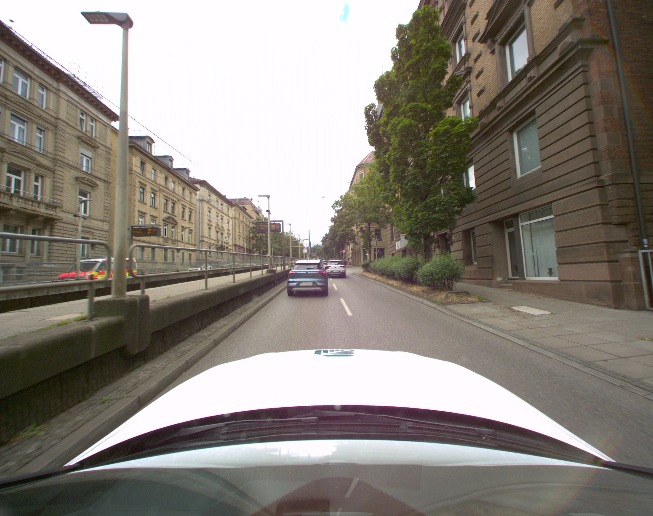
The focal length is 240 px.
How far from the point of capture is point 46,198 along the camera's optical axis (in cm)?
1922

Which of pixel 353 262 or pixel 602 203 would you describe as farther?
pixel 353 262

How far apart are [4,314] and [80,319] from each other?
1.89 m

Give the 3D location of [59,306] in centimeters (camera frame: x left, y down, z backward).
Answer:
(434, 79, -390)

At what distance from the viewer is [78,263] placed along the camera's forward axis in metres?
12.5

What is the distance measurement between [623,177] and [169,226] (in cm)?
4157

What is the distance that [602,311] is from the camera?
581cm

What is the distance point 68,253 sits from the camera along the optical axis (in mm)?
20476

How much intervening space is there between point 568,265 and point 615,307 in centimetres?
145

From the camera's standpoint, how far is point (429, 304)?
26.3ft

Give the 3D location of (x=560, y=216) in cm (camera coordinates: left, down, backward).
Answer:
(-687, -119, -732)

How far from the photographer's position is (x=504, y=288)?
9.83 meters

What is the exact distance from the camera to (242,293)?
288 inches

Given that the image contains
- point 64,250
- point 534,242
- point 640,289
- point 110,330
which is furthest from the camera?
point 64,250

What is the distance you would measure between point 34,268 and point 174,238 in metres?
17.9

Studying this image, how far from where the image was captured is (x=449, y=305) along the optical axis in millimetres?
7501

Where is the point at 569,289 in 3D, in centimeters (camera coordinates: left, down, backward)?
(-693, 93, -710)

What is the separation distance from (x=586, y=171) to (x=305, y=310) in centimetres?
883

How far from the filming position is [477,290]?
9.86 metres

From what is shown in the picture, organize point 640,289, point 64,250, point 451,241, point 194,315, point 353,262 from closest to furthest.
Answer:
point 194,315
point 640,289
point 451,241
point 64,250
point 353,262

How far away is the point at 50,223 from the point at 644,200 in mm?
32604

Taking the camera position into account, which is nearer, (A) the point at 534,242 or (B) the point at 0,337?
(B) the point at 0,337

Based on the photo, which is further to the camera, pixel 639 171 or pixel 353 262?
pixel 353 262
